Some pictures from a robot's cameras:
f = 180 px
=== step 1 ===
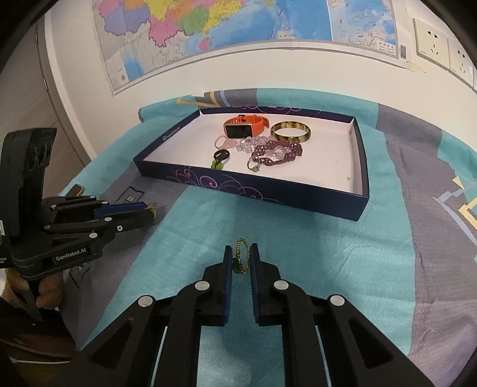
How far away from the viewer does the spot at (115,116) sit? 61.7 cm
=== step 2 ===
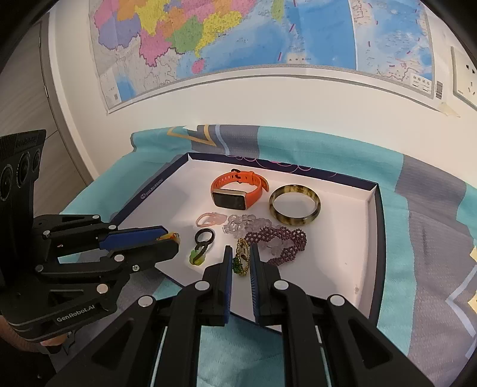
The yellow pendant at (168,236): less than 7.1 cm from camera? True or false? false
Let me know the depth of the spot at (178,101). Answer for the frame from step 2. 35.0 cm
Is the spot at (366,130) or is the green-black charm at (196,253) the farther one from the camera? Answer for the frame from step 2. the spot at (366,130)
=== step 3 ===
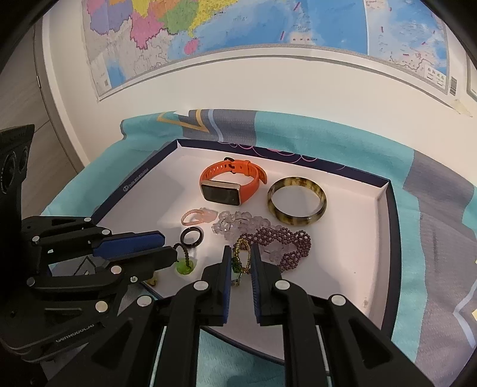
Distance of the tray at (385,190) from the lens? 15.3 cm
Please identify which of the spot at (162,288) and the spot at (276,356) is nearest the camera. the spot at (276,356)
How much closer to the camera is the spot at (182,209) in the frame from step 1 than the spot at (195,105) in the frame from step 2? 15.0 cm
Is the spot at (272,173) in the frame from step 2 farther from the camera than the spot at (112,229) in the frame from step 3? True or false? true
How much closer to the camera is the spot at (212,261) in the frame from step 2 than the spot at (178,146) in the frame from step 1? 11.2 cm
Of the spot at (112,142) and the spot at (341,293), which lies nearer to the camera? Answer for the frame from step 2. the spot at (341,293)
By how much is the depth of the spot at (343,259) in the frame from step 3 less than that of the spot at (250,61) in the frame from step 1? 16.5 cm
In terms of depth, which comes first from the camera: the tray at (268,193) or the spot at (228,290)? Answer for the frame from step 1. the spot at (228,290)
